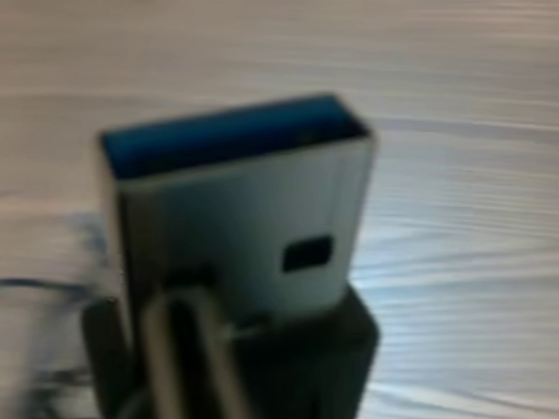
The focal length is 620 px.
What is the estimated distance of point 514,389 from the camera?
1.559 ft

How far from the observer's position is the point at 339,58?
0.53 metres

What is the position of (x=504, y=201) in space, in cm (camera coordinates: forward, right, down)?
(51.3, 17.8, -0.6)

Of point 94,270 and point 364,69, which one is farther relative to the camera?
point 364,69

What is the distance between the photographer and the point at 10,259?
0.46 metres

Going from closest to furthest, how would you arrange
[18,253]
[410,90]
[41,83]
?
[18,253]
[41,83]
[410,90]

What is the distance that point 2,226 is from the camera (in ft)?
1.51

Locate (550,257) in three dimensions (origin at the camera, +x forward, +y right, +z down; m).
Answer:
(0.505, 0.212, 0.038)

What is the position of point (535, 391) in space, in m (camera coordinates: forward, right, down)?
(0.477, 0.190, 0.137)

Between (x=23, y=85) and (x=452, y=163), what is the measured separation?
35.3 cm

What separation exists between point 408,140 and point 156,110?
0.21 meters

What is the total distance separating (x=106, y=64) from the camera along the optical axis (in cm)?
50.5

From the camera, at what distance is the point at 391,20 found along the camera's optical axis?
0.54 metres

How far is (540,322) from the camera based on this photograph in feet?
1.61

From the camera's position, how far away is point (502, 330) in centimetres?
48.6

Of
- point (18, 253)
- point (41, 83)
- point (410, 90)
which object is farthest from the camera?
point (410, 90)

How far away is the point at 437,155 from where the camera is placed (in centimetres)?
51.6

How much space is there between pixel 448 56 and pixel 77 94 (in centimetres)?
31.1

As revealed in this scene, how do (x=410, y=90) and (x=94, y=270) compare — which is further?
(x=410, y=90)

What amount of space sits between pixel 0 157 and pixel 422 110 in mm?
342

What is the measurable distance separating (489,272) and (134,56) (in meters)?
0.33

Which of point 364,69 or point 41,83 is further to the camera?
point 364,69

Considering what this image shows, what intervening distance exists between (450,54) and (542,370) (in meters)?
0.27
